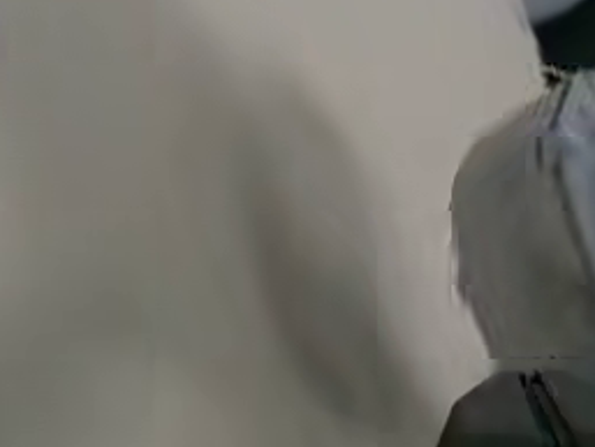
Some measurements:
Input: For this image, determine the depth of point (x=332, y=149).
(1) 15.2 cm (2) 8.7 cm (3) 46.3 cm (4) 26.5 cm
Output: (4)
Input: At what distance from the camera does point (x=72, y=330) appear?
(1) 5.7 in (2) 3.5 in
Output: (1)
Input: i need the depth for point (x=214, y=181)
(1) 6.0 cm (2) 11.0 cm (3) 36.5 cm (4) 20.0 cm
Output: (4)
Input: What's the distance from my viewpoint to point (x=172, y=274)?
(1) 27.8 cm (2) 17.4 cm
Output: (2)
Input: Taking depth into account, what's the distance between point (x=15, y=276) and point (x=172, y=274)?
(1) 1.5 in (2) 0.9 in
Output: (1)
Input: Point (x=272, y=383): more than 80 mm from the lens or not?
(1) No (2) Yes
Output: (2)
